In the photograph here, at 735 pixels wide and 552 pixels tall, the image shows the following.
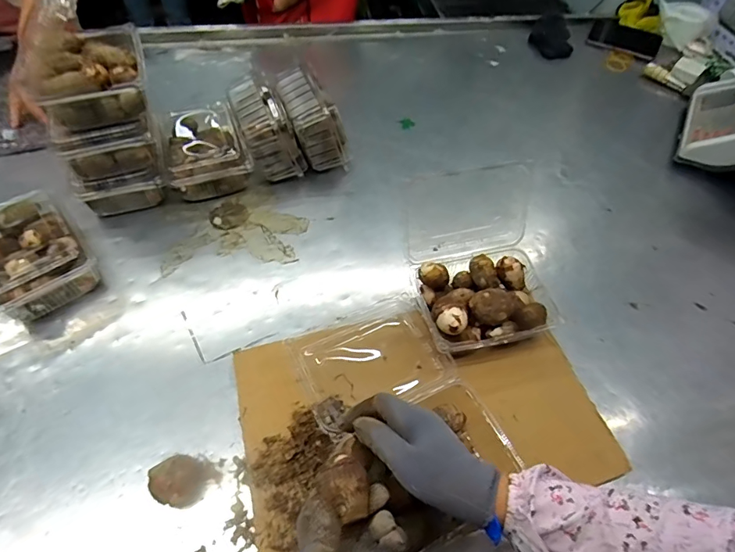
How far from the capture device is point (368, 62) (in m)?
1.004

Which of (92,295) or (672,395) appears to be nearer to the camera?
(672,395)

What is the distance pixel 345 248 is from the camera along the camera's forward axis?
2.218 feet

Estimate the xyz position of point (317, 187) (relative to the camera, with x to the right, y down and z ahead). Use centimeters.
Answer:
(-8.5, -15.1, 76.2)

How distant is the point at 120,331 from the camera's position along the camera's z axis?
0.585m

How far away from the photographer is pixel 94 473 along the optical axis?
1.597ft

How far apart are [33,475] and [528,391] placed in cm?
56.3

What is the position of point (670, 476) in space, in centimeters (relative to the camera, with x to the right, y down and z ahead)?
(34.4, 22.7, 49.5)

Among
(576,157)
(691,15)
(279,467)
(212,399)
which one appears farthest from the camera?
(691,15)

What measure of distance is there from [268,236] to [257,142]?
140 mm

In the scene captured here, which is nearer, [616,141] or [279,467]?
[279,467]

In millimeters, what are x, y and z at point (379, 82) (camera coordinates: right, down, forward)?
(27, -435, 999)

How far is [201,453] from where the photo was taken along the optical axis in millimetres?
499

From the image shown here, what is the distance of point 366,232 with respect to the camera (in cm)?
69.2

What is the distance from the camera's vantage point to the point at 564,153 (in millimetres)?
826

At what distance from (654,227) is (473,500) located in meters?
0.668

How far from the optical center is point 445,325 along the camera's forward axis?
52.2 cm

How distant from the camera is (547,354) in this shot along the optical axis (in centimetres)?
57.6

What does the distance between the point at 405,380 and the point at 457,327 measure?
102 mm

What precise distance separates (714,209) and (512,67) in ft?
1.748

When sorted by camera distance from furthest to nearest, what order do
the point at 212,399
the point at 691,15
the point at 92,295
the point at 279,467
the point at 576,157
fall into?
the point at 691,15 → the point at 576,157 → the point at 92,295 → the point at 212,399 → the point at 279,467

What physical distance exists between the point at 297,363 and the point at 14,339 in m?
0.367

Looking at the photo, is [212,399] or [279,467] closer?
[279,467]
